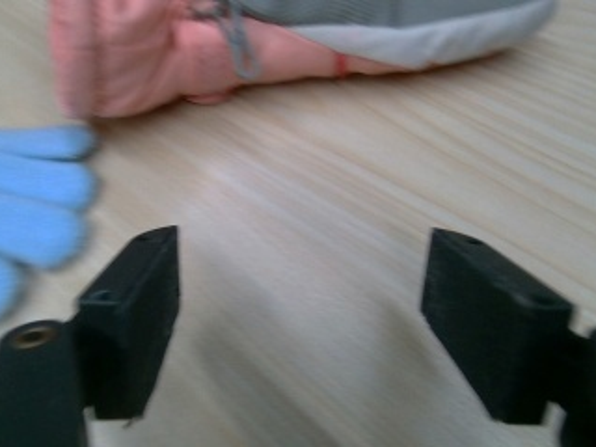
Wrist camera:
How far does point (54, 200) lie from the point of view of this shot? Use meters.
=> 0.128
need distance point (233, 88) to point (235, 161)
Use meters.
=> 0.035
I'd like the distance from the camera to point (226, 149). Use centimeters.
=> 14.9
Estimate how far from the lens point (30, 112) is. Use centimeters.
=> 15.4
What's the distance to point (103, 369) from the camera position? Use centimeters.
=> 6.3
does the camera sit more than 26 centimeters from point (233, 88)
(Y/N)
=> N.
